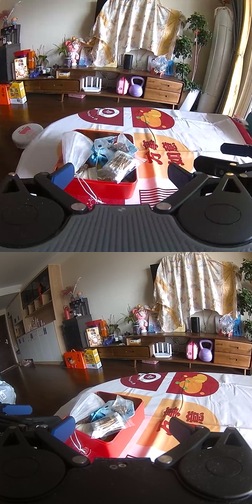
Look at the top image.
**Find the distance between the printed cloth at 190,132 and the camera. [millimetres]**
about 623 millimetres

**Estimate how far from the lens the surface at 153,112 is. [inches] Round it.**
about 30 inches

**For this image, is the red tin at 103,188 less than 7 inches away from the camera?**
no

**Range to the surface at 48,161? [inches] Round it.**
about 14 inches

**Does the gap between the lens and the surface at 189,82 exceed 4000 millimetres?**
no

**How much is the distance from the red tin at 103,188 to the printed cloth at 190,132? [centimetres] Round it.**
about 50 centimetres

